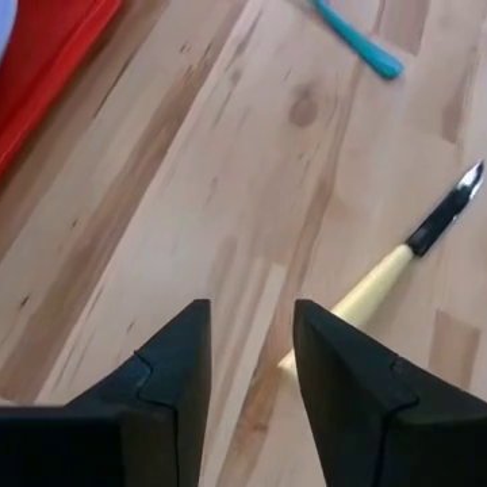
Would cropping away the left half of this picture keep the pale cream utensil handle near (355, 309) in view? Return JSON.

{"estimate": "yes"}

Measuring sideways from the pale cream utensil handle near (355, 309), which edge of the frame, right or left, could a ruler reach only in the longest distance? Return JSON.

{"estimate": "left"}

